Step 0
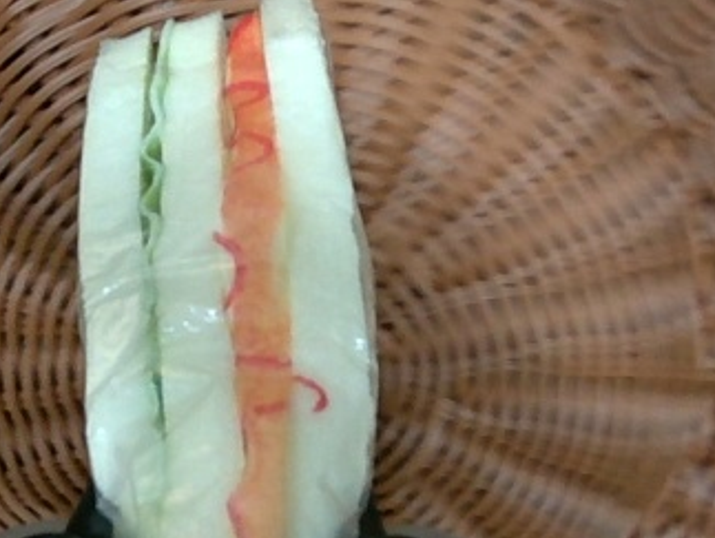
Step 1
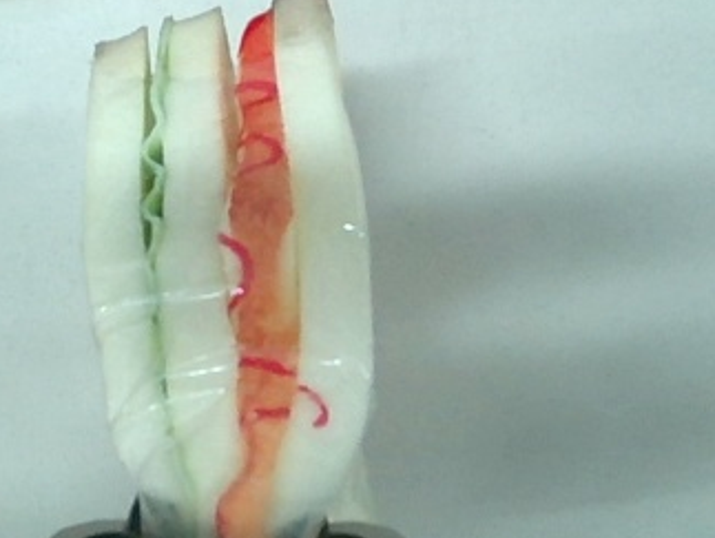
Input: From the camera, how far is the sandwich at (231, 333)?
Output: 13.4cm
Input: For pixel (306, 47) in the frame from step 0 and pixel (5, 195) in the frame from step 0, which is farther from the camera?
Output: Pixel (5, 195) in the frame from step 0
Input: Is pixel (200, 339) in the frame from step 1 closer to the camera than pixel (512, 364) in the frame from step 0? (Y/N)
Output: Y
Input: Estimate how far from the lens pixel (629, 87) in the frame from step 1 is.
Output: 26.7cm
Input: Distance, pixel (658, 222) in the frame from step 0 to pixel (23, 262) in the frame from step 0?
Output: 15.8cm
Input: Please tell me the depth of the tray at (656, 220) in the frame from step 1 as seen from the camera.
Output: 27.6cm
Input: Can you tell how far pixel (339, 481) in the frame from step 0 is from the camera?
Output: 13.8cm
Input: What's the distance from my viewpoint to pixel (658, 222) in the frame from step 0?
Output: 21.4cm
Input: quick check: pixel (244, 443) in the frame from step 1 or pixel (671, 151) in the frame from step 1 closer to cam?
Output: Pixel (244, 443) in the frame from step 1
